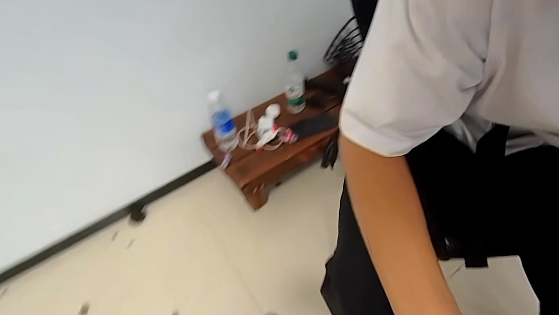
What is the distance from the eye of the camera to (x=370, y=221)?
28.4cm

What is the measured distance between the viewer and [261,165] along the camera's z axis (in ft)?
2.86

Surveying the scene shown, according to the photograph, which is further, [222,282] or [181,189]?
[181,189]

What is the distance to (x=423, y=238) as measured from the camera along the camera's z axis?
26.1 centimetres

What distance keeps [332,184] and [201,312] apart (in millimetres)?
600

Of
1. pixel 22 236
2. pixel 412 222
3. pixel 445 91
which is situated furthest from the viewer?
pixel 22 236

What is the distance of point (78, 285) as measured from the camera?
0.84 meters

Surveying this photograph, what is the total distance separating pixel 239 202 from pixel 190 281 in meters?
0.30

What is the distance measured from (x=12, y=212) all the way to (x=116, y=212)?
261 millimetres

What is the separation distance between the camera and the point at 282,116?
1.02 m

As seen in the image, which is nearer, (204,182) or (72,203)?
(72,203)

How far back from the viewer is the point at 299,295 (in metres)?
0.81

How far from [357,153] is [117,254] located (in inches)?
36.00

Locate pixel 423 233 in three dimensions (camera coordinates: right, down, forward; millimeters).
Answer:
(135, 71, 263)

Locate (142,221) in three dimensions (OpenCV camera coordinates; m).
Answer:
(-0.482, 0.224, 0.988)

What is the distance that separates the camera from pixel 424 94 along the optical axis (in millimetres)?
227

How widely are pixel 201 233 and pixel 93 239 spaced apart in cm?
34.9

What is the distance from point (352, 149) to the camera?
0.31 m

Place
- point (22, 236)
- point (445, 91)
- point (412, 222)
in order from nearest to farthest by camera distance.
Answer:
1. point (445, 91)
2. point (412, 222)
3. point (22, 236)

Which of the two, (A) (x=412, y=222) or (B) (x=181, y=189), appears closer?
(A) (x=412, y=222)

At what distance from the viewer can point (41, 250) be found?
88.2 centimetres

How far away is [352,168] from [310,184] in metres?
0.77

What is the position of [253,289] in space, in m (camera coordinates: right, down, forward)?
(-0.077, 0.394, 0.839)
